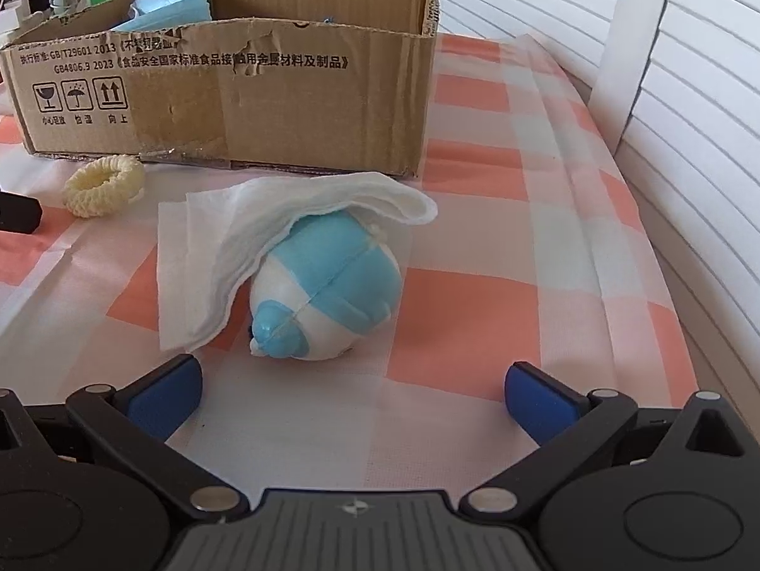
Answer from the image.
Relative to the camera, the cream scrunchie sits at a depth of 8 inches.
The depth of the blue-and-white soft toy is 5 inches.
